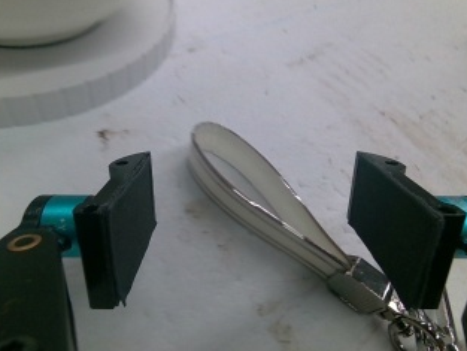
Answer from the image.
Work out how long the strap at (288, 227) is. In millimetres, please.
I'd put the strap at (288, 227) at 80 mm.
